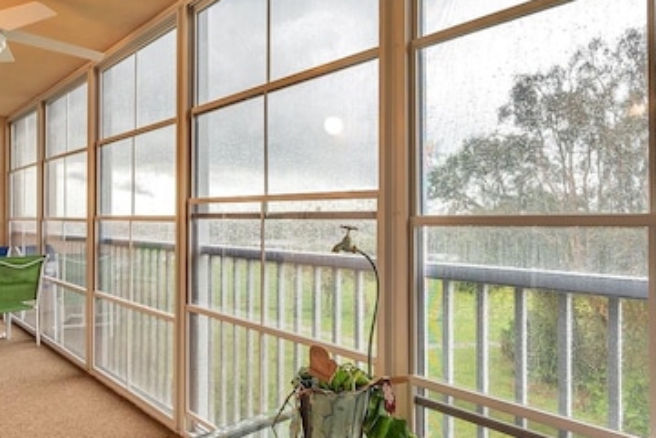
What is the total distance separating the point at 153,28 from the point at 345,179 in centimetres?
202

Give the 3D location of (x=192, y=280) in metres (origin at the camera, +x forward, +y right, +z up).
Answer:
(2.76, -0.77, -0.35)

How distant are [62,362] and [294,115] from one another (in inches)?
140

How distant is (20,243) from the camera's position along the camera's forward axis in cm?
590

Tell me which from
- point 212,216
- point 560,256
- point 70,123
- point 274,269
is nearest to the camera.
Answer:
point 560,256

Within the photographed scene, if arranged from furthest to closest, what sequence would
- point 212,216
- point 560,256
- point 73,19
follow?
point 73,19 > point 212,216 > point 560,256

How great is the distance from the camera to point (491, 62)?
1.43 metres

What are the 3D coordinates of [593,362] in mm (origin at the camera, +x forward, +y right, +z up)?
(1207, 697, -374)

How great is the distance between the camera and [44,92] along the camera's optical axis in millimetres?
4897

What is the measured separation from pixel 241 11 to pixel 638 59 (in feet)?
6.28

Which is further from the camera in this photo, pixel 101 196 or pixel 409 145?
pixel 101 196

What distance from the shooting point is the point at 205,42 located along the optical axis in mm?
2727

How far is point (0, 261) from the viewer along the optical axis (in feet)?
14.4

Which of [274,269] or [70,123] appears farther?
[70,123]

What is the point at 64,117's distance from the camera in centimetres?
464

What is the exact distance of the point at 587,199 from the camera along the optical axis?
1204 mm

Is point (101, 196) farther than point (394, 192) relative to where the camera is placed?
Yes

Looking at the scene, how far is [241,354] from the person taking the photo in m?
2.43

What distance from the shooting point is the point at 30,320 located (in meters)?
5.43

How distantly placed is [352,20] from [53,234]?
4249 millimetres

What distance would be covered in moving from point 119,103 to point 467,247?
307 centimetres

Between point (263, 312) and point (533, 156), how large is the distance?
4.62ft

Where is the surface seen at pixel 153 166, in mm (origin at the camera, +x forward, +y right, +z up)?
(3169, -1128, 340)
